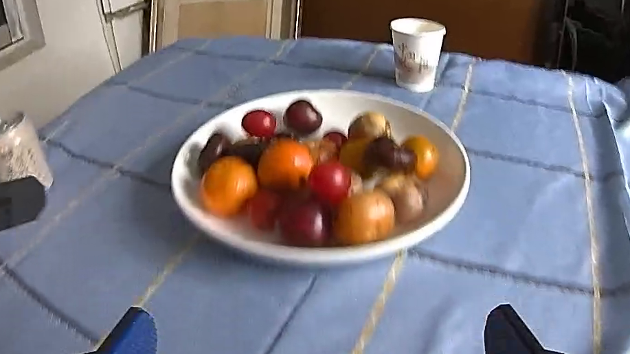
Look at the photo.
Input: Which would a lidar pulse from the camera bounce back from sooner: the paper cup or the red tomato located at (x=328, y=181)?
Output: the red tomato
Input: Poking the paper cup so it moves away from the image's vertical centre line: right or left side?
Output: left
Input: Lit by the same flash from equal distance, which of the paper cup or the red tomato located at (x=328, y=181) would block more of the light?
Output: the paper cup
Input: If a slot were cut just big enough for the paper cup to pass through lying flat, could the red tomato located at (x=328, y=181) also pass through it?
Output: yes
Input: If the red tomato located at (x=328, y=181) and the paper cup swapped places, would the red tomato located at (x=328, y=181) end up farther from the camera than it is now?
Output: yes
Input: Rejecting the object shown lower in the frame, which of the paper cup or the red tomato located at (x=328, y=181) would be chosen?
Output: the paper cup
